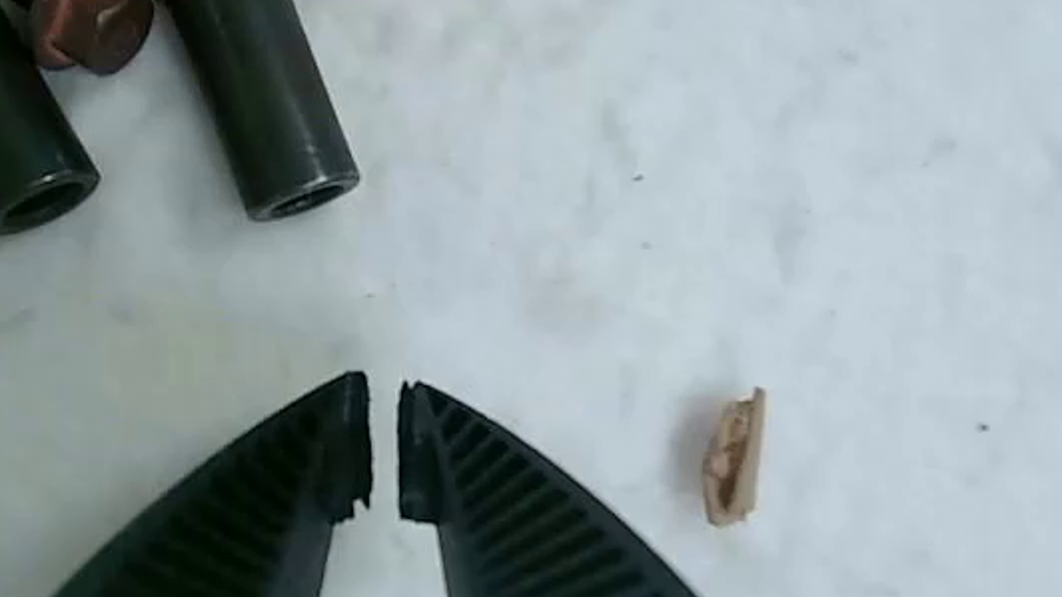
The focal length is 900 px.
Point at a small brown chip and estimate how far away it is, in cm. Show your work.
Location: (737, 454)
Edges: (723, 525), (740, 398)
Size in pixels = √((740 - 723)² + (525 - 398)²) = 128 px
True size ≈ 2.0 cm
Distance = focal length · true size / size in pixels = 900 · 2.0 / 128 = 14.1 cm
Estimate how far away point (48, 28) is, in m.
0.124
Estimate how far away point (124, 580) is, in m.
0.090
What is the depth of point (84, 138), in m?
0.138
